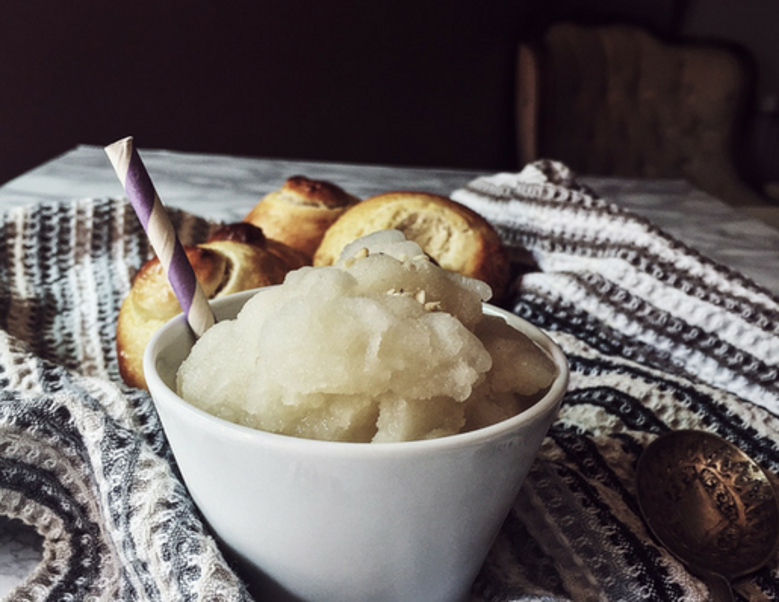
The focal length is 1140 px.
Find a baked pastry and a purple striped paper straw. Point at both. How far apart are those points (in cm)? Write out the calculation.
Baked pastry: at (428, 232), depth ≈ 45.2 cm
Purple striped paper straw: at (161, 233), depth ≈ 30.3 cm
Difference across the image ≈ 7.7 cm
Depth difference = 45.2 − 30.3 = 14.9 cm
Total distance = √(difference across the image² + depth difference²) = √(7.7² + 14.9²) = 16.8 cm
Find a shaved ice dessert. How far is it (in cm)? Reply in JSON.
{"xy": [368, 351], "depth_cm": 25.5}
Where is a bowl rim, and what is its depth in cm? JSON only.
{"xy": [368, 448], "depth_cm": 24.5}
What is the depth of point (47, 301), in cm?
44.6
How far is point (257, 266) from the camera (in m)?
0.403
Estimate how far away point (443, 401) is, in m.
0.263
